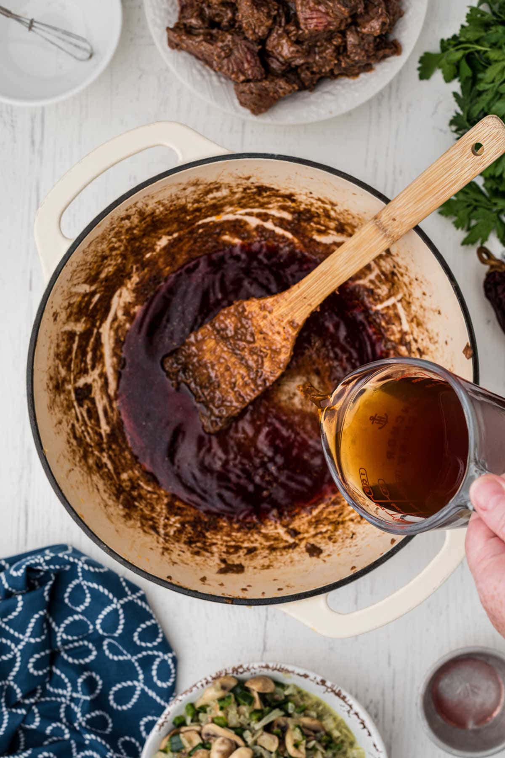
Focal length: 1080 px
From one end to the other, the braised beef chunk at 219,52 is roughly 3 inches.
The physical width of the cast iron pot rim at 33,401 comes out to 11 inches.
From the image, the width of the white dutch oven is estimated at 12 inches.
